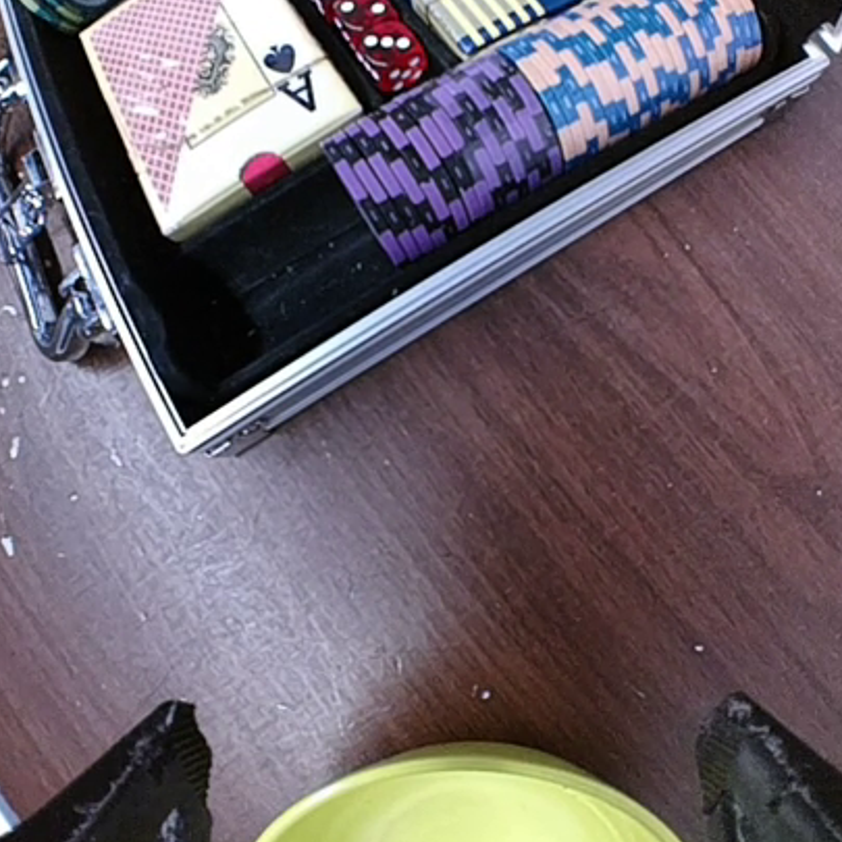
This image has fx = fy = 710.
Measure how far the case handle seen at x=69, y=323 is from the gripper's fingertips. Reply in plain English.
Distance from the fingertips to the case handle seen at x=69, y=323: 0.157 metres.
